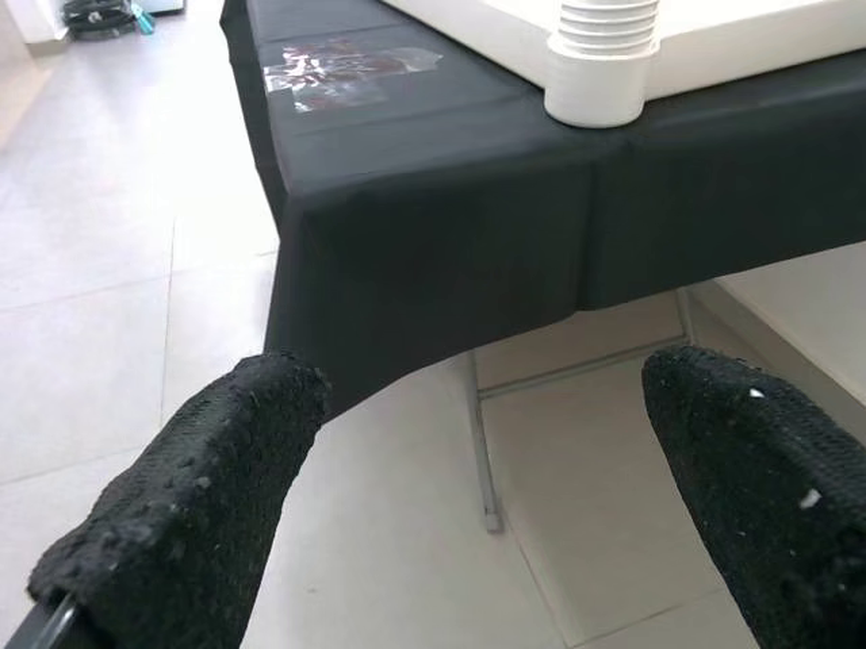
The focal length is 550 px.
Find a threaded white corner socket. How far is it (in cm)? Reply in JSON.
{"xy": [601, 61], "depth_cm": 26.7}
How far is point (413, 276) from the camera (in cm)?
28.4
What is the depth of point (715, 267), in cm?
33.8
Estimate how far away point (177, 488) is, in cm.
6.0
